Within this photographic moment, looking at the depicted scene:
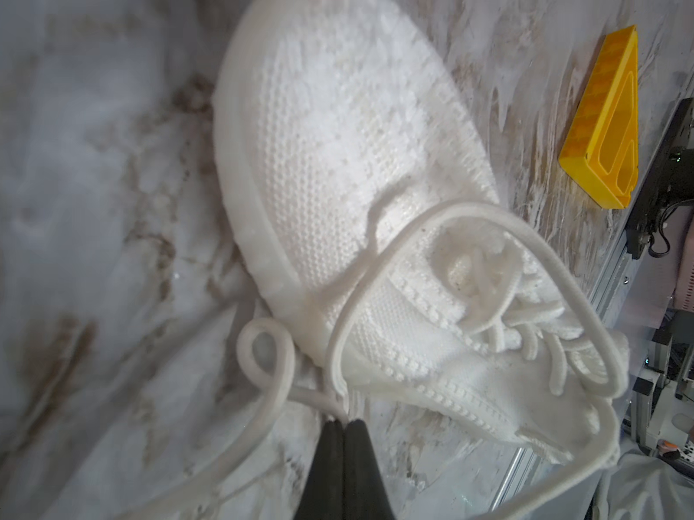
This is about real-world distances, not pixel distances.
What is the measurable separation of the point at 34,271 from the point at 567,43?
269 millimetres

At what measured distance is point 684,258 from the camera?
63.7 cm

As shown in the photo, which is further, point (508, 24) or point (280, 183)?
point (508, 24)

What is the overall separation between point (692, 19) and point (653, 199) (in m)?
0.18

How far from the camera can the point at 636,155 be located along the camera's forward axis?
0.26 metres

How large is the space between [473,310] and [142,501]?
0.11 metres

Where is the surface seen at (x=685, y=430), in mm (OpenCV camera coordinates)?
(857, 404, 733)

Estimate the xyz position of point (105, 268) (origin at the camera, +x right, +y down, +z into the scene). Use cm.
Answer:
(-5.8, 0.2, 7.0)

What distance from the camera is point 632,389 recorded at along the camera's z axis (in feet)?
2.00

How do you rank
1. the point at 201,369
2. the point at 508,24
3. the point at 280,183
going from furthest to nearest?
the point at 508,24 → the point at 201,369 → the point at 280,183

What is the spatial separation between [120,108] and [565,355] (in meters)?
0.15

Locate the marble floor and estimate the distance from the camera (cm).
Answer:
(68, 225), 6.5 cm

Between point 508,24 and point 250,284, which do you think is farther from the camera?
point 508,24

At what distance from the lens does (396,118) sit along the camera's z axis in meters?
0.07

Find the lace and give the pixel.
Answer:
[266, 359]

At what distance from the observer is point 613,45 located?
210 mm

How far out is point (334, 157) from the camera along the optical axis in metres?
0.07

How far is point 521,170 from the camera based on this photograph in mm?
180

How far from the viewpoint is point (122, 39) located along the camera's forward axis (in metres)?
0.07
